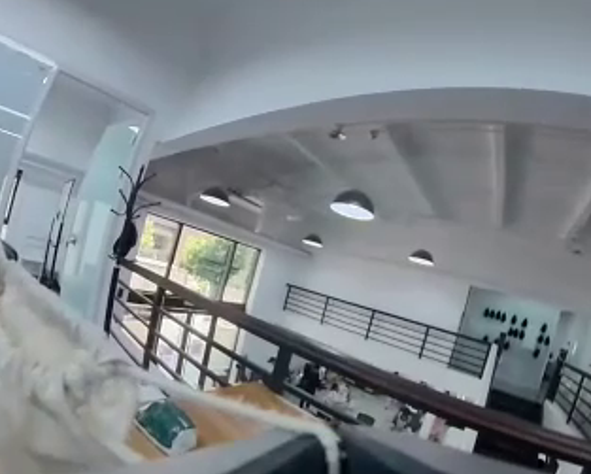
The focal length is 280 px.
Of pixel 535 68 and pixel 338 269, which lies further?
pixel 338 269

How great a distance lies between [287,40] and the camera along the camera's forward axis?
72.73 inches

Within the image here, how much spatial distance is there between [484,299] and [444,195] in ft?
9.363

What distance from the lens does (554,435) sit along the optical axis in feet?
1.679

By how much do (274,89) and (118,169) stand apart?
1.666 meters

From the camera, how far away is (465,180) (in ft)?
13.980

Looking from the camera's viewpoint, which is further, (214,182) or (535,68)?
(214,182)

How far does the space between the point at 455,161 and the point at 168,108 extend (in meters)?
3.796

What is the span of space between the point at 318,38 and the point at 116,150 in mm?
1933

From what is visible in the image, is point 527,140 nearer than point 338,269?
Yes

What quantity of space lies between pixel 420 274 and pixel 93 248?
20.375 ft

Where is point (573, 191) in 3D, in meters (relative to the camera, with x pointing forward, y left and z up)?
(3.186, -4.148, 0.898)

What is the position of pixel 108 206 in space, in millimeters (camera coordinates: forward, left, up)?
(2451, 1698, 319)

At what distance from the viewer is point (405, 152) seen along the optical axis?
4.162 m

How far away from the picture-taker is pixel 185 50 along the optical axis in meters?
2.589

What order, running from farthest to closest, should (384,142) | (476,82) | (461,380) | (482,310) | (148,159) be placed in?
1. (482,310)
2. (461,380)
3. (384,142)
4. (148,159)
5. (476,82)

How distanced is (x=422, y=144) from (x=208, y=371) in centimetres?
391.2

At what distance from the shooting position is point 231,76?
217.3 centimetres

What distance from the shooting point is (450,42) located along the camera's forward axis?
1.064 meters

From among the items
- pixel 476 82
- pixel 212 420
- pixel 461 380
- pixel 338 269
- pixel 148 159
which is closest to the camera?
pixel 212 420

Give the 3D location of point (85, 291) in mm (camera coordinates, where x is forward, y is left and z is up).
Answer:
(2429, 2010, -442)

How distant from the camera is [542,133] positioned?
262.7 cm

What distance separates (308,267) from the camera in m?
8.088
